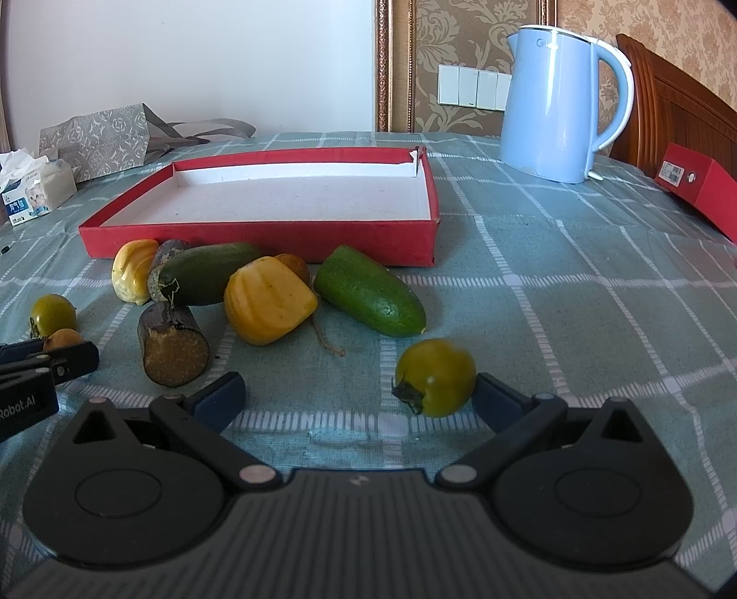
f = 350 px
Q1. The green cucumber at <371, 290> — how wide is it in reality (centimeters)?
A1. around 3.1 cm

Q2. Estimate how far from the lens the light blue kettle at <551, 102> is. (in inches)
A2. around 14.7 in

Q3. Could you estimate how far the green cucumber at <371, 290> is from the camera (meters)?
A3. around 0.176 m

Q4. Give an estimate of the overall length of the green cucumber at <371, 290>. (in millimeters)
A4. around 66 mm

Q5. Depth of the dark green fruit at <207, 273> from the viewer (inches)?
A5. around 6.6 in

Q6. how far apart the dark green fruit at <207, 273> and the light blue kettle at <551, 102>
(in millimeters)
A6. around 480 mm

